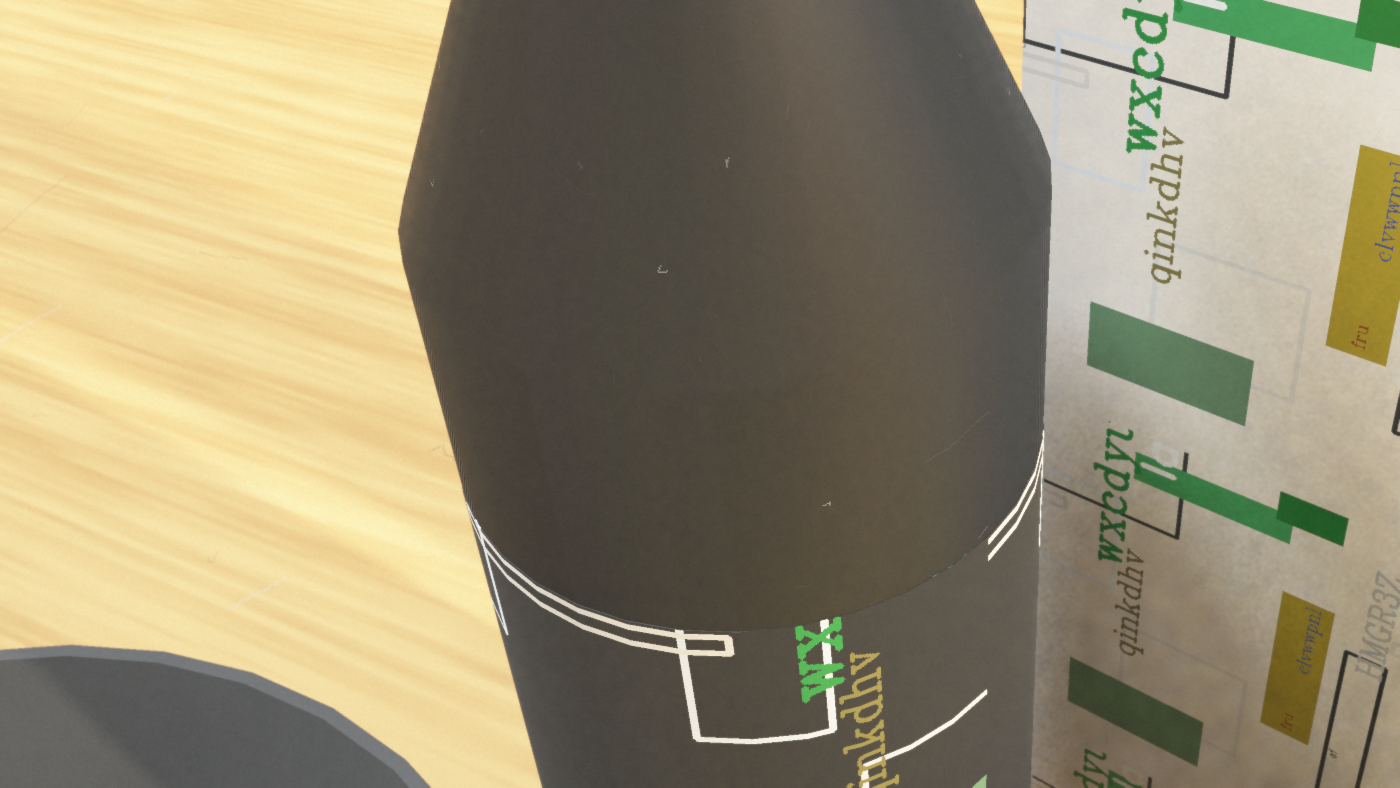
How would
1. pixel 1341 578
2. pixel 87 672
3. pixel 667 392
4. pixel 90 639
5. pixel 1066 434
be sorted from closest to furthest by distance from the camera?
pixel 667 392 → pixel 1341 578 → pixel 1066 434 → pixel 87 672 → pixel 90 639

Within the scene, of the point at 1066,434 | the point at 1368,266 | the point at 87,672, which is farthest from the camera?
the point at 87,672

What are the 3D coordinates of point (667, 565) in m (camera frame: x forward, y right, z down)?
(0.187, -0.004, 0.019)

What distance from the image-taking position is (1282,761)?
0.278 m

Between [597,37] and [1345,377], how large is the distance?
0.119 meters

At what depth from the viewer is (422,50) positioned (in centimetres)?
62.1

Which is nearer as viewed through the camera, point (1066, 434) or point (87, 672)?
point (1066, 434)

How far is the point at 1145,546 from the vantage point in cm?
27.0

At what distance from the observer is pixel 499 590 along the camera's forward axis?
0.216 meters

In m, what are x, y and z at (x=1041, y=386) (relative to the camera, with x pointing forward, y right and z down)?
(0.204, 0.041, -0.001)

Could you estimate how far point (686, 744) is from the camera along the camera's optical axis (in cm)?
20.8

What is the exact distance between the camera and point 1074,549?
0.282 metres

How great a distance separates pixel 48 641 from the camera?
1.353ft

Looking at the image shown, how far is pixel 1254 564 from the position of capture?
256 millimetres

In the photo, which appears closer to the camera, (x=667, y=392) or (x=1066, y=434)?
(x=667, y=392)

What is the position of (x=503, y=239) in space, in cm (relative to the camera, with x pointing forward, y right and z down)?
(17.3, -2.0, -1.6)

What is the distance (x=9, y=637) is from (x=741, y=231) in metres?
0.313

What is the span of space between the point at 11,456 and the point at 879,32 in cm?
37.0

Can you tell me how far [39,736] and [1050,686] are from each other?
20.4 cm

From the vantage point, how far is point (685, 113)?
162 millimetres

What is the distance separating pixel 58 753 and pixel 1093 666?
0.687 ft
